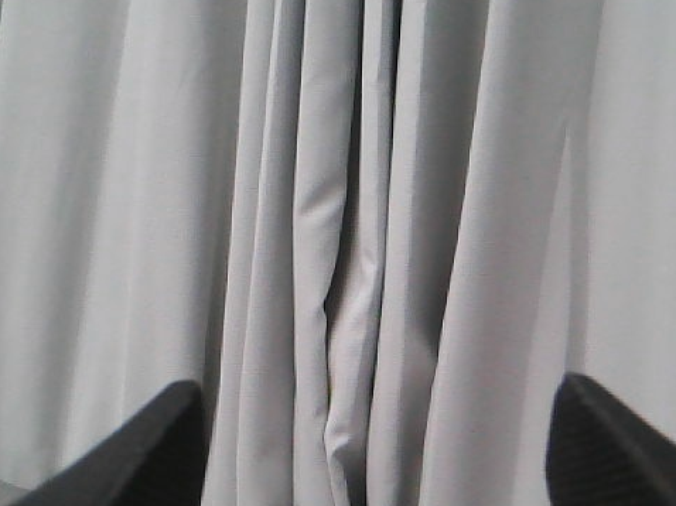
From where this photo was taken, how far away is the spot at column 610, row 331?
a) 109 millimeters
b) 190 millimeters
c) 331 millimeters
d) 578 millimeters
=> d)
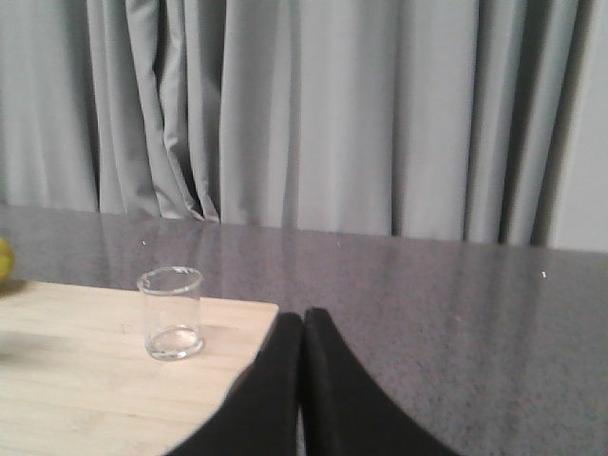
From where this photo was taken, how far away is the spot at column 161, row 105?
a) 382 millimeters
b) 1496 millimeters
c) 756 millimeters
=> c)
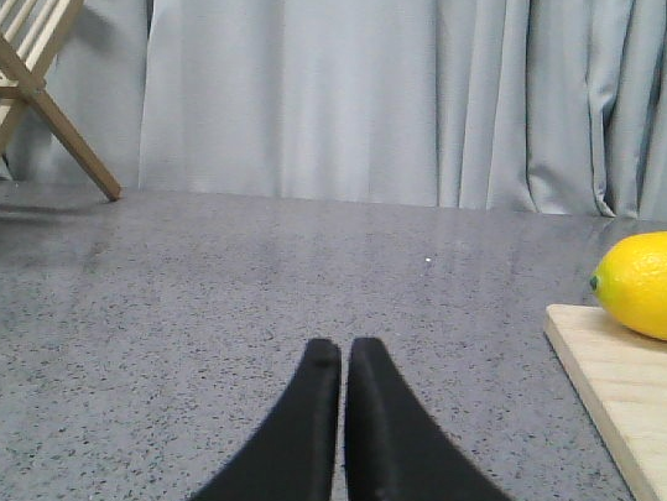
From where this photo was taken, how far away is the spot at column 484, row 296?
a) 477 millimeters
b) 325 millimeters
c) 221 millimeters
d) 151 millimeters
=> a)
